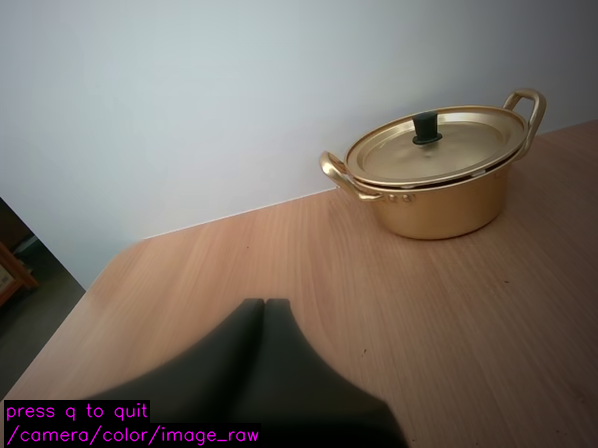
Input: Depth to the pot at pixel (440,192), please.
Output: 301 mm
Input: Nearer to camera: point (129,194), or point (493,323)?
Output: Point (493,323)
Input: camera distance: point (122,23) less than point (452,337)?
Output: Nope
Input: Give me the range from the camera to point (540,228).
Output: 315 mm
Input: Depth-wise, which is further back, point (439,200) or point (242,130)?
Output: Point (242,130)
